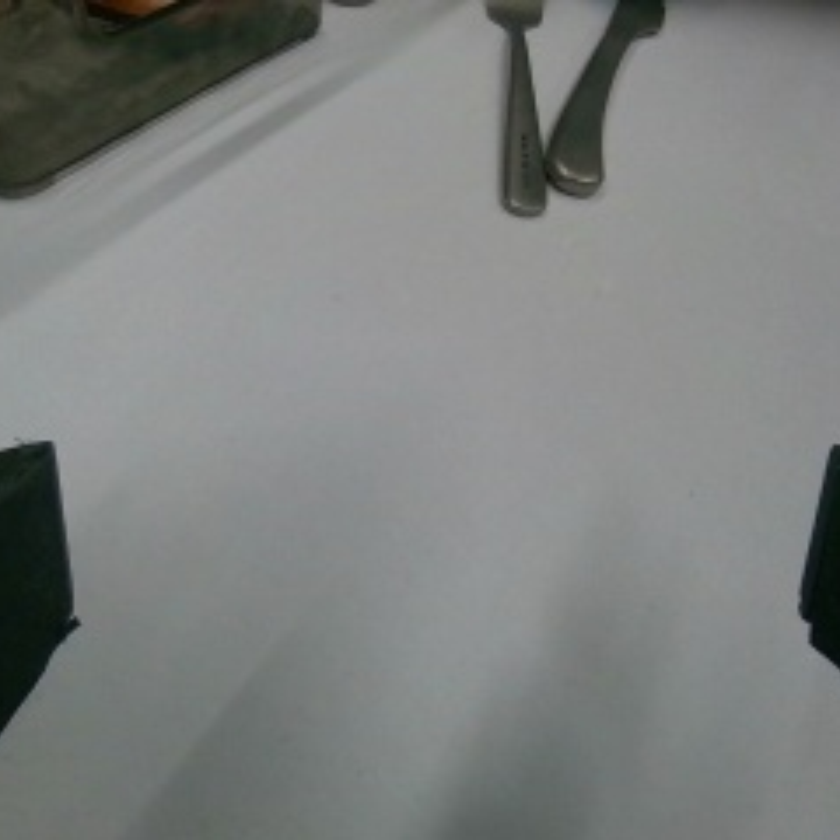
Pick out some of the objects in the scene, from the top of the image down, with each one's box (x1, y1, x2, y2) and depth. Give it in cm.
metal fork: [486, 0, 546, 217]; 22.9 cm
metal fork: [546, 0, 665, 196]; 23.4 cm

